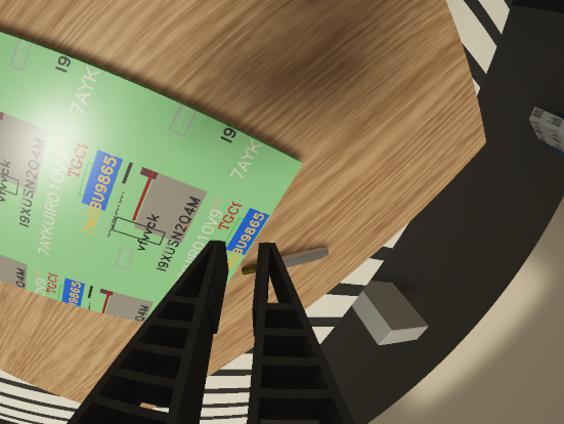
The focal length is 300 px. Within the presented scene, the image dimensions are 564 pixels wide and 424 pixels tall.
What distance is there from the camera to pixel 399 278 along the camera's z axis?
1.825 m

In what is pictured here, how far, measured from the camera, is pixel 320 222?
22.8cm

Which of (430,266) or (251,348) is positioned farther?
(430,266)

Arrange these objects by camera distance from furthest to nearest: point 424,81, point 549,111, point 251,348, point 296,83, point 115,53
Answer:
point 549,111 > point 251,348 > point 424,81 > point 296,83 > point 115,53

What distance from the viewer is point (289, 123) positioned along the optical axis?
0.177 meters

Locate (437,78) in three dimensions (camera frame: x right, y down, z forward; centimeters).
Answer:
(12.4, -10.4, 19.7)

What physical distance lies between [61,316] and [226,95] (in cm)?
21.7

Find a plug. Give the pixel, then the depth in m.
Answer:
[295,258], 0.226 m

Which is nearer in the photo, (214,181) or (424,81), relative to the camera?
(214,181)

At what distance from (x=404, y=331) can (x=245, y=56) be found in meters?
1.569

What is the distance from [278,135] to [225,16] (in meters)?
0.078

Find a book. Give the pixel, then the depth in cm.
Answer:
(87, 174), 13.9 cm

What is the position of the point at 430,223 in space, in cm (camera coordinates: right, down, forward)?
(89.5, 7.3, 164.6)

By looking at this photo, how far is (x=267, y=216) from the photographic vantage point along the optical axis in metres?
0.197

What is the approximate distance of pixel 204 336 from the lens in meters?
0.064

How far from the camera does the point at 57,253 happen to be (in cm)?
15.4

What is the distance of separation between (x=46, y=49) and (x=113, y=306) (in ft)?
0.584

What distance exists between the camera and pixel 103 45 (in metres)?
0.117

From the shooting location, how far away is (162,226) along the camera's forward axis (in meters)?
0.173
